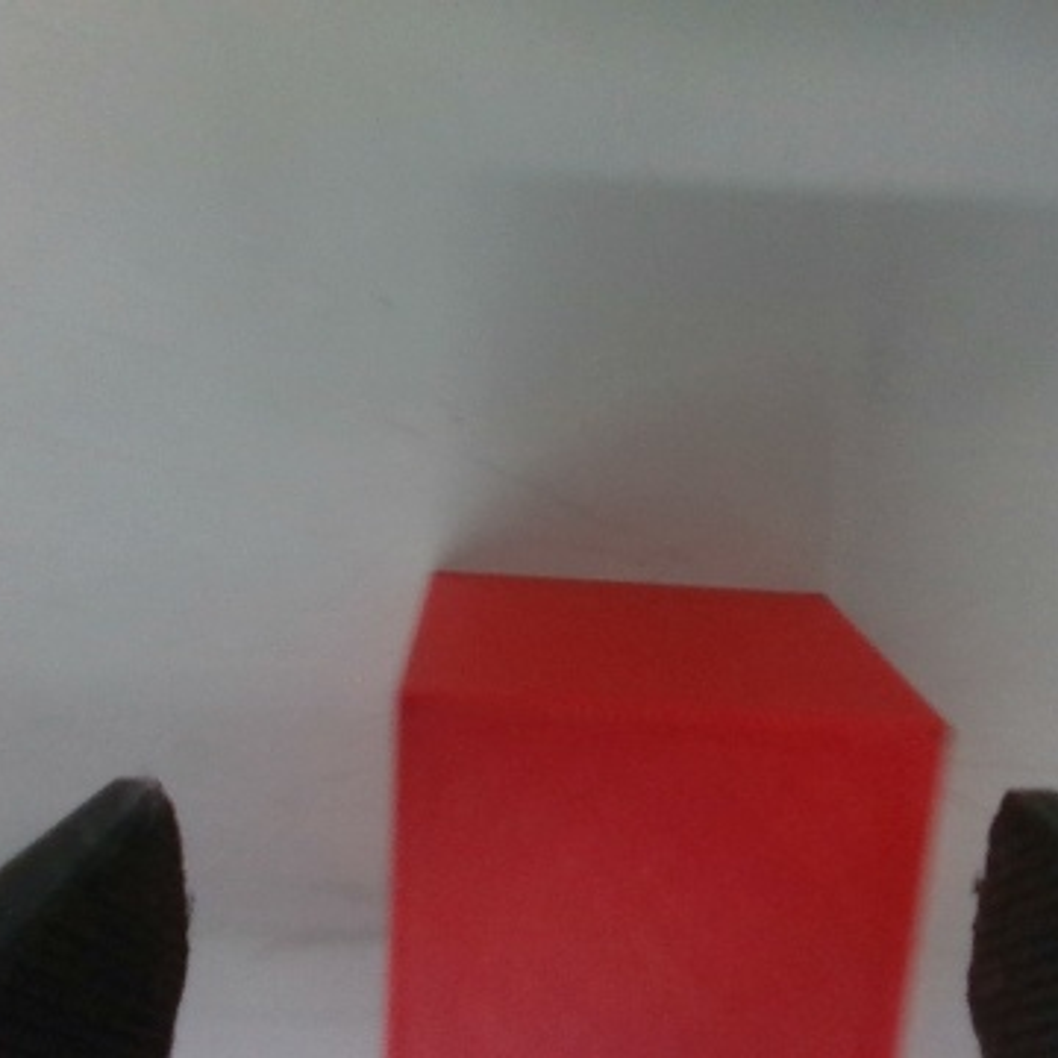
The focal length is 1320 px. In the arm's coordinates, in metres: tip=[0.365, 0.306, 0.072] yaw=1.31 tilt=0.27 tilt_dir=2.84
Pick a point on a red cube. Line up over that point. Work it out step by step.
Red cube: pixel (668, 809)
Going straight down, the gripper lands at: (568, 894)
Error right in the image ≈ 0.009 m
Error up in the image ≈ 0.010 m
Image right, in the arm's axes = (cos(yaw), sin(yaw)) = (cos(1.31), sin(1.31)) = (0.258, 0.966)
Image up, in the arm's axes = (-sin(yaw), cos(yaw)) = (-0.966, 0.258)
Move = error right × image right + error up × image up = 0.009 × (0.258, 0.966) + 0.010 × (-0.966, 0.258) = (-0.007, 0.011) m
New position = tip + move = (0.365, 0.306) + (-0.007, 0.011) = (0.358, 0.317) m
Distance to move = √((-0.007)² + 0.011²) = 0.013 m
Lined up already (within 0.02 m)? 0.013 < 0.02, so yes
